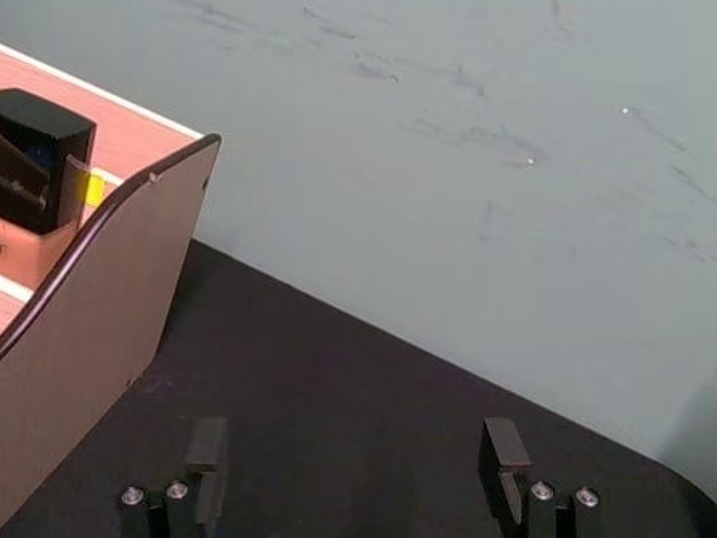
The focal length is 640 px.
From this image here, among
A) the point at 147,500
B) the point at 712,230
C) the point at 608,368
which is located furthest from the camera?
the point at 608,368

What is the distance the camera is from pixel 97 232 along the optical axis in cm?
20.6

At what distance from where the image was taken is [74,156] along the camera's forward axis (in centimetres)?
22.3

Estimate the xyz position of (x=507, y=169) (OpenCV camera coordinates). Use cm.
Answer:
(9.8, -6.6, 42.2)

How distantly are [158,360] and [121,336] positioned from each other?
0.08m

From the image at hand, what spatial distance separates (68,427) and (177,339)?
11.1cm

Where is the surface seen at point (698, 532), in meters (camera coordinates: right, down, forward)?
(0.212, 0.164, 0.412)

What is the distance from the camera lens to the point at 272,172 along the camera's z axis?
459mm

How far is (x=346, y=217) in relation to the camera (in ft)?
1.51

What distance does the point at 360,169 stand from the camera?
0.44 meters

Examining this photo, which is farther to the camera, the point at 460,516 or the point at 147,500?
the point at 460,516

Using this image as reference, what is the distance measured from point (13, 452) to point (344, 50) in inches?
12.05

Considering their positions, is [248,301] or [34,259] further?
[248,301]

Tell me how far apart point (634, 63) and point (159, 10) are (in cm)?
31.3

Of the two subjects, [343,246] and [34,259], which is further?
[343,246]

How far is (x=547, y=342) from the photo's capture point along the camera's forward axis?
46.8 centimetres

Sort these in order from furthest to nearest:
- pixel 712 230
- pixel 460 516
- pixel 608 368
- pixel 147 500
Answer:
pixel 608 368
pixel 712 230
pixel 460 516
pixel 147 500

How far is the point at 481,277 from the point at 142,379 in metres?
0.24

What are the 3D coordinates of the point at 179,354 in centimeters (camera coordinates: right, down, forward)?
(-10.3, 4.9, 36.1)

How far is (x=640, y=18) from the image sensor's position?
1.209 feet

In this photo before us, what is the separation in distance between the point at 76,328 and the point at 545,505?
0.550 feet

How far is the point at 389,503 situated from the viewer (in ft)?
1.09

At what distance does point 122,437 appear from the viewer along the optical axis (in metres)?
0.30
